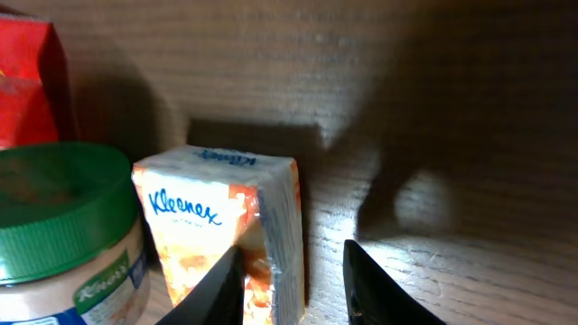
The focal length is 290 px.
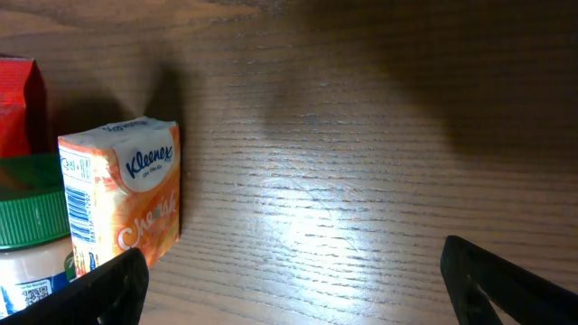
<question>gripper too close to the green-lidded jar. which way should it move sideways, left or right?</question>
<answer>Right</answer>
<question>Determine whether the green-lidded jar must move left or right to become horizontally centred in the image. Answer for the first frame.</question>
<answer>Right</answer>
